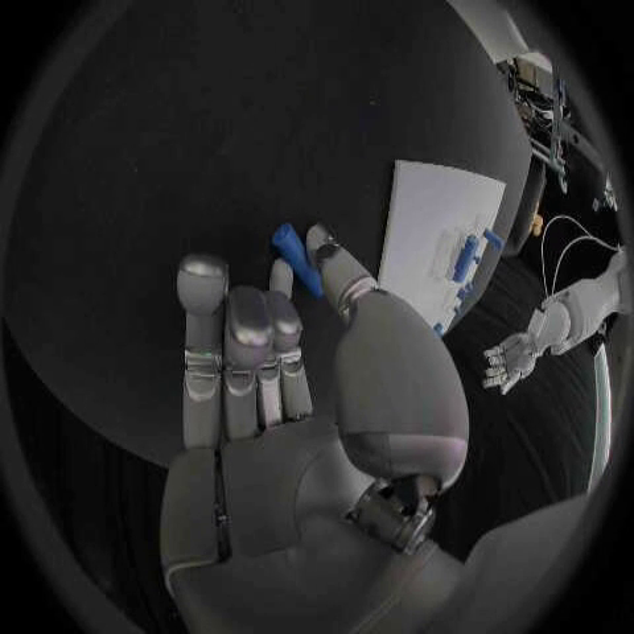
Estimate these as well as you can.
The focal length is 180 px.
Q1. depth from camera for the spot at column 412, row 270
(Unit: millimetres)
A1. Depth: 192 millimetres.

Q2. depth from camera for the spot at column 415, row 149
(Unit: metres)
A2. Looks like 0.109 metres.

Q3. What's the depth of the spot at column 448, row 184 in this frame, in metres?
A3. Looks like 0.139 metres.

